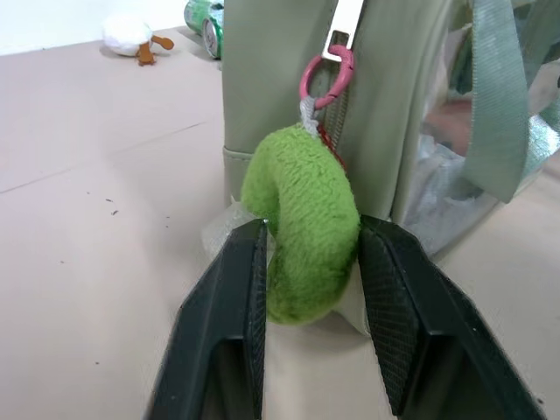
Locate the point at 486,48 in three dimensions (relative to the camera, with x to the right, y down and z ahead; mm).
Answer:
(69, -54, 117)

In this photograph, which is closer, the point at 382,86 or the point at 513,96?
the point at 382,86

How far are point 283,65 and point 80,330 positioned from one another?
145 mm

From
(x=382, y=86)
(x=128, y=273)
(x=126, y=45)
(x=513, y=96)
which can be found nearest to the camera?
(x=382, y=86)

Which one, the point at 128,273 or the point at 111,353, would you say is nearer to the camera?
the point at 111,353

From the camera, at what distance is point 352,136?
110 mm

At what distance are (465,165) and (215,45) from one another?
1.393 ft

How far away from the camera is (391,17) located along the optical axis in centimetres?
9.2

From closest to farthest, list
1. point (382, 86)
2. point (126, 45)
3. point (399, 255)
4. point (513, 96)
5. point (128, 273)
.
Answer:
1. point (399, 255)
2. point (382, 86)
3. point (513, 96)
4. point (128, 273)
5. point (126, 45)

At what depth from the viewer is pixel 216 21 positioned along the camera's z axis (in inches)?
18.55

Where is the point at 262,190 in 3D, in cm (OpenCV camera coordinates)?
(-0.6, -0.6, 11.0)

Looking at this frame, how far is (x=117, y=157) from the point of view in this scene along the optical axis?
290mm

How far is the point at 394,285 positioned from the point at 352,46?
2.84 inches

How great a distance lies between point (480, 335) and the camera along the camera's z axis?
61mm

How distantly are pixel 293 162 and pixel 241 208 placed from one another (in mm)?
33

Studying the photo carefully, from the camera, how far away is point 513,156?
0.470ft

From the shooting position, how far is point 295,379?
0.137m

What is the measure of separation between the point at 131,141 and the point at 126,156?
25 millimetres

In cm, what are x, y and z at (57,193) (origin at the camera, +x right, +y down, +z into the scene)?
(-16.2, -1.1, 25.1)

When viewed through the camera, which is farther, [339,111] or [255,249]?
[339,111]

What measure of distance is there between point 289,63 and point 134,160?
21.0 cm

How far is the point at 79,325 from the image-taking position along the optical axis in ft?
0.523

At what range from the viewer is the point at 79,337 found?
0.155 m
